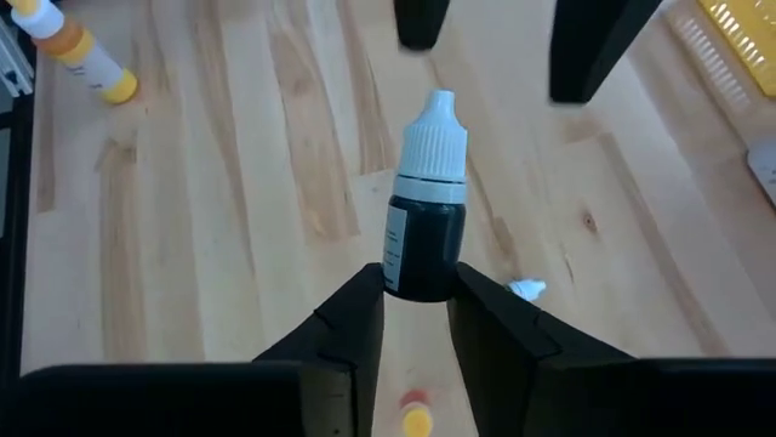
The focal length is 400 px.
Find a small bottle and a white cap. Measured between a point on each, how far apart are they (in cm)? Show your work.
Small bottle: at (427, 205), depth ≈ 8.7 cm
White cap: at (434, 135), depth ≈ 8.6 cm
Gap in the image plane ≈ 1.5 cm
Depth gap = 8.7 - 8.6 = 0.1 cm
Straight-line distance = √(gap in the image plane² + depth gap²) = √(1.5² + 0.1²) = 1.5 cm
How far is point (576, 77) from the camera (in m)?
0.100
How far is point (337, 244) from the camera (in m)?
0.307
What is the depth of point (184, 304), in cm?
30.0
